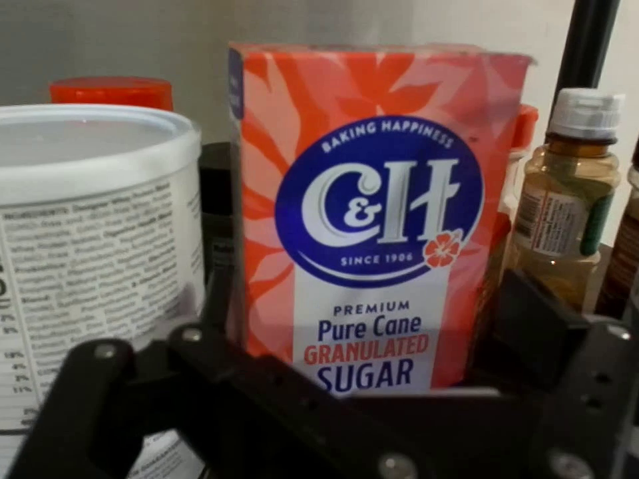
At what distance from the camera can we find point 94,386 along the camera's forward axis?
0.093 m

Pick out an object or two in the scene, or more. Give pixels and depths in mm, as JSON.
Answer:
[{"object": "white tub", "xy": [30, 265], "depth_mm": 116}, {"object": "sugar box", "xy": [377, 213], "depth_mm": 173}]

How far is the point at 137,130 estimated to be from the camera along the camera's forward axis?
160 millimetres

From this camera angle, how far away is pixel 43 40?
35.8 cm

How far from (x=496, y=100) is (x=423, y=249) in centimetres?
5.6

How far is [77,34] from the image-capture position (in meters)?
0.366

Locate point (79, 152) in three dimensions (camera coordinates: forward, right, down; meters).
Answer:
(0.124, -0.063, -0.023)

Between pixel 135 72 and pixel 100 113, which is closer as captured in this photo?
pixel 100 113

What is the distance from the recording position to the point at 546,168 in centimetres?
26.0

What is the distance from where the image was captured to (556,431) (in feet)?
0.260

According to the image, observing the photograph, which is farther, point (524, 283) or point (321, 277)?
point (321, 277)

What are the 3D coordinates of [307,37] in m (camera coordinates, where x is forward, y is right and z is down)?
(0.444, -0.012, -0.184)

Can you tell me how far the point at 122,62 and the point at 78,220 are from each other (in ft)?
1.055

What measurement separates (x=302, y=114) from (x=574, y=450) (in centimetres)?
11.2

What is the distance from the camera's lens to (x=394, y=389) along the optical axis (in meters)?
0.209

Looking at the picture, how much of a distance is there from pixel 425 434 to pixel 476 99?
117 mm

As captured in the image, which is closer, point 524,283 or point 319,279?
point 524,283

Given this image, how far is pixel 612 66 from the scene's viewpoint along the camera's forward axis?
0.622m
